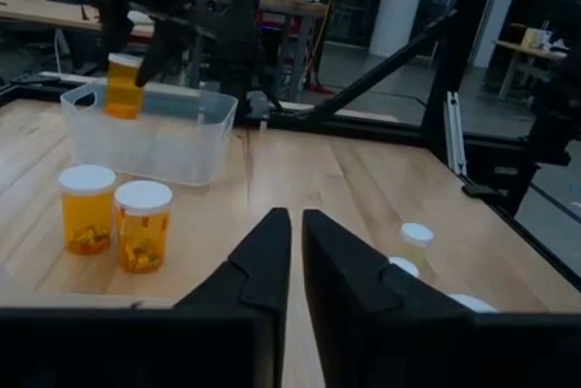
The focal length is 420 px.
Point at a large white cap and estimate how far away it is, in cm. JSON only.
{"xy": [418, 233], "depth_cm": 35.9}
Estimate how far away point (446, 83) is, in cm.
73.6
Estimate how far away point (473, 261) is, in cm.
45.3
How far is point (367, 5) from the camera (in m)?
4.738
